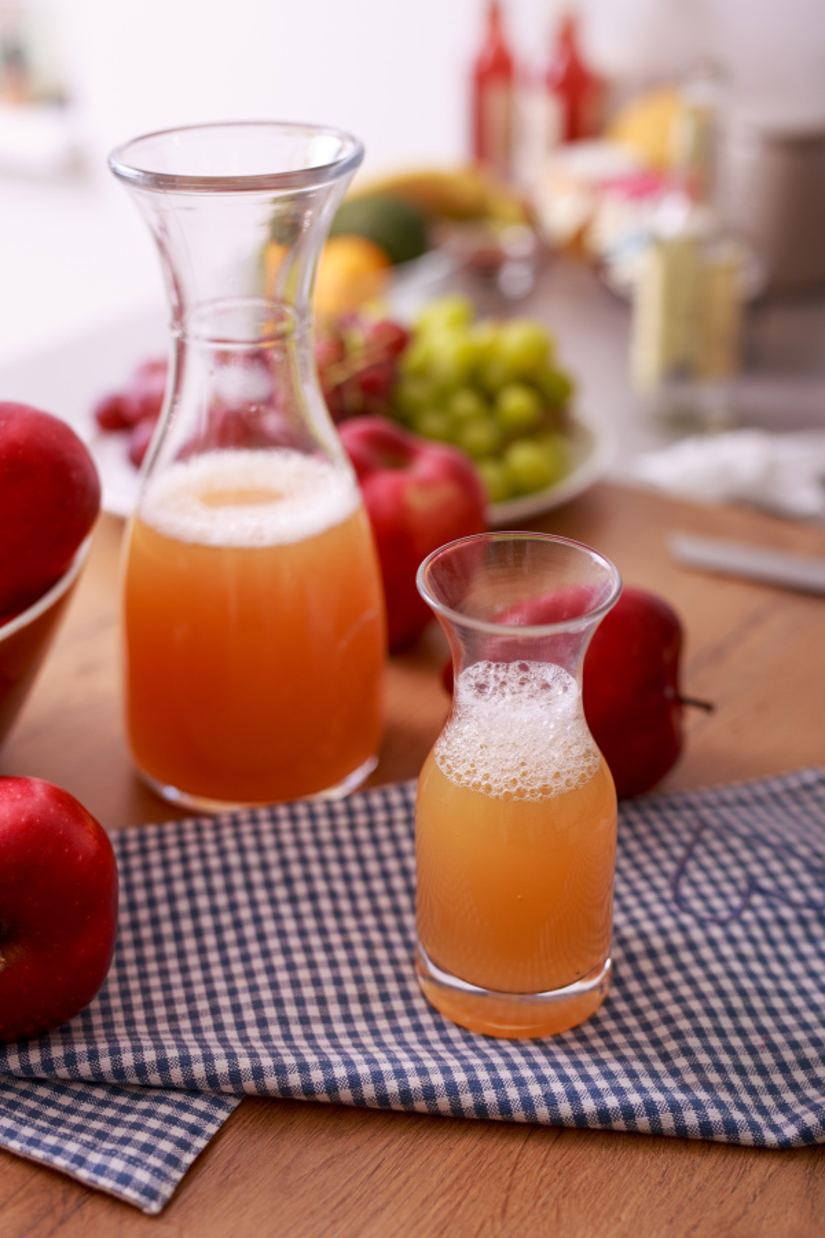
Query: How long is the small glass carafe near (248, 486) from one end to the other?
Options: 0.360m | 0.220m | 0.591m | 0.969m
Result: 0.220m
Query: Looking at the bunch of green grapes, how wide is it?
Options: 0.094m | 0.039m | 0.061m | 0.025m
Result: 0.094m
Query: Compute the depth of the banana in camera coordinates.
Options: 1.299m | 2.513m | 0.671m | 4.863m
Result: 1.299m
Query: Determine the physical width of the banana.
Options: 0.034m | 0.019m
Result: 0.034m
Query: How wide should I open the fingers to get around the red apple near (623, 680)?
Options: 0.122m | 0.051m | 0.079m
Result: 0.079m
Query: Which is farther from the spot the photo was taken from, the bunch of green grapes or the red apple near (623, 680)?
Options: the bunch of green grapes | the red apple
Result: the bunch of green grapes
